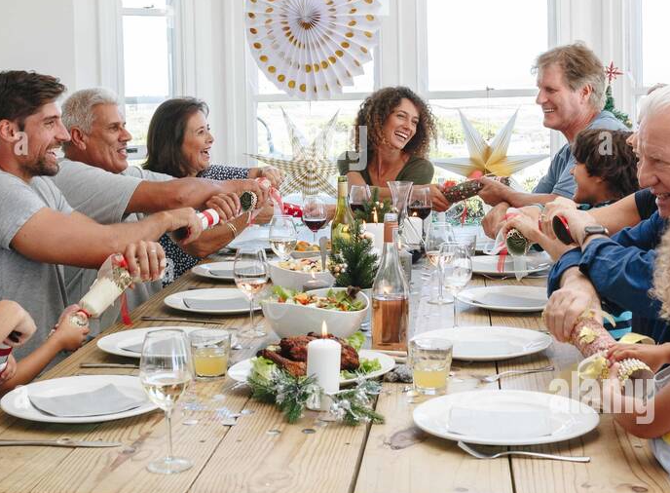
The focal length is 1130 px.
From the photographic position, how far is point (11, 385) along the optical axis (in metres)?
2.40

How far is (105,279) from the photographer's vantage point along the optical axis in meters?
2.34

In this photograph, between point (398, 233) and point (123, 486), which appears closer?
point (123, 486)

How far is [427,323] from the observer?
8.68 ft

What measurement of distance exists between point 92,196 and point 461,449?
2.06m

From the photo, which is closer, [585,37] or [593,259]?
[593,259]

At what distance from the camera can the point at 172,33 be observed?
611 cm

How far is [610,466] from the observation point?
1.68 metres

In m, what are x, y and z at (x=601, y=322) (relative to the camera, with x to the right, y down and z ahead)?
(0.52, 0.15, 2.24)

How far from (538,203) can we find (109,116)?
1.47 metres

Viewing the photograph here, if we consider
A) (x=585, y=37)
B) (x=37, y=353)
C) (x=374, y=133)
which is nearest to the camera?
(x=37, y=353)

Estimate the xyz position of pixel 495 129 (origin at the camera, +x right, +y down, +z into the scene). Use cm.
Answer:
(89, -65, 626)

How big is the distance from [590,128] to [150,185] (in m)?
1.36

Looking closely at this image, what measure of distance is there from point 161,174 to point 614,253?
2.02 meters

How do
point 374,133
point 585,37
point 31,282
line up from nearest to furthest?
point 31,282 < point 374,133 < point 585,37

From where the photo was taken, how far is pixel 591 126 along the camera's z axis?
3.72m

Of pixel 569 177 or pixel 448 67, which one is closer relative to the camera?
pixel 569 177

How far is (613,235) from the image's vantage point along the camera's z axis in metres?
2.83

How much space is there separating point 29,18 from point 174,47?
82 cm

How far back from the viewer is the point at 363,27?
478 centimetres

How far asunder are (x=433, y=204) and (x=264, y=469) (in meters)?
2.24

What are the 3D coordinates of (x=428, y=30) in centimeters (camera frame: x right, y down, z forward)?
(52, -120, 623)

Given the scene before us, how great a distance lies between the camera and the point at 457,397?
6.40 feet
